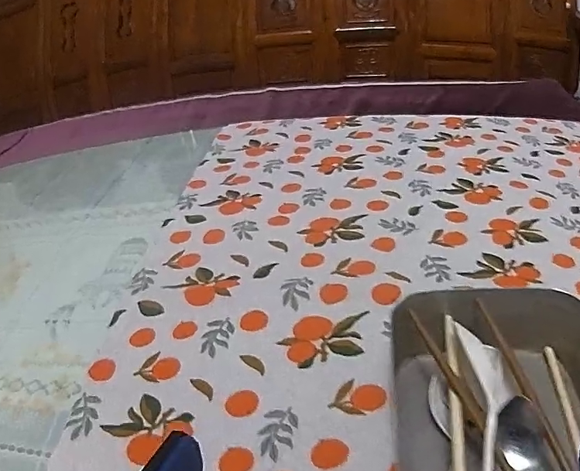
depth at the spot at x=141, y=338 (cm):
34.7
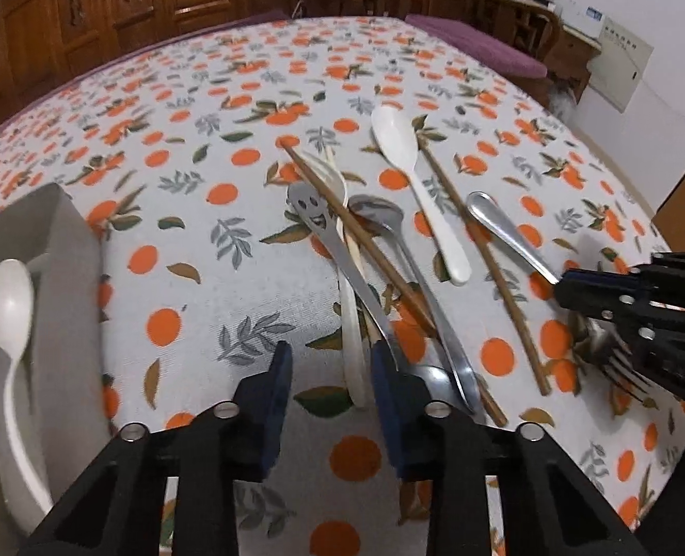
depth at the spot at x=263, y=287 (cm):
16.1
